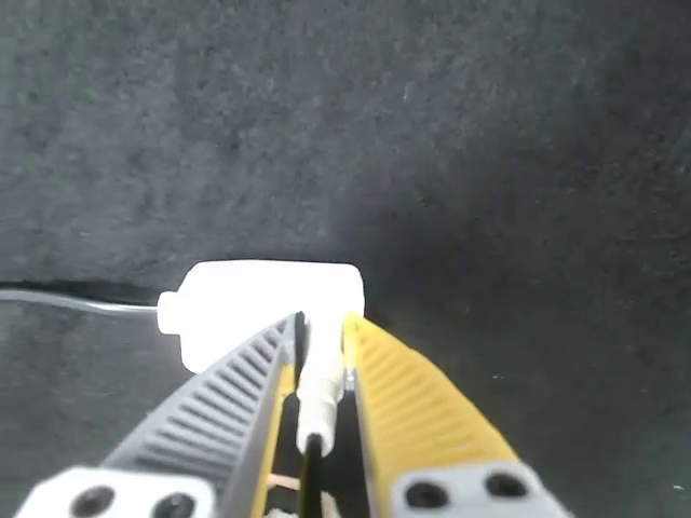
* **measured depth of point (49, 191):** 13.1 centimetres.
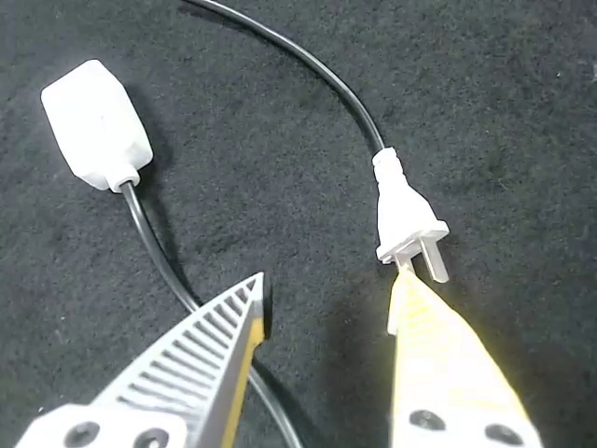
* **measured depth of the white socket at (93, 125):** 16.6 centimetres.
